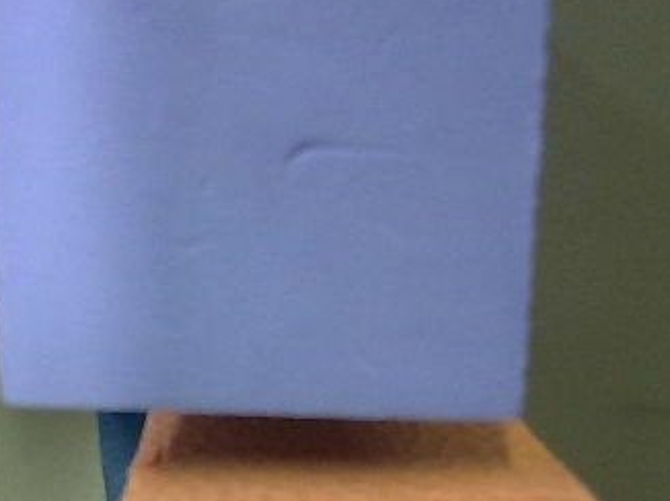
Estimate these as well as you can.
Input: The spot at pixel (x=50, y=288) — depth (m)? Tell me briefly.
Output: 0.102 m or so.
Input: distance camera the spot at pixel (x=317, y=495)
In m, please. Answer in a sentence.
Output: I'd say 0.113 m.
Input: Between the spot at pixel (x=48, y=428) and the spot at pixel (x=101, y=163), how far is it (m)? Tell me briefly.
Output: Just about 0.086 m.
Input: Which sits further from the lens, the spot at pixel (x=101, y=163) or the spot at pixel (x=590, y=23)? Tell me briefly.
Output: Farther: the spot at pixel (x=590, y=23)
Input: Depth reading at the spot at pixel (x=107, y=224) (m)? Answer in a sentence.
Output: The spot at pixel (x=107, y=224) sits about 0.101 m away.
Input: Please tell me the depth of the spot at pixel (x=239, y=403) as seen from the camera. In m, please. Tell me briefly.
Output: Somewhere near 0.104 m.
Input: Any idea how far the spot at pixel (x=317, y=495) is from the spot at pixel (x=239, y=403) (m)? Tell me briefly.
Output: 0.017 m
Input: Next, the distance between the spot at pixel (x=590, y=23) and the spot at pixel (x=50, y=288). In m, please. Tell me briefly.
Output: Estimated: 0.104 m.
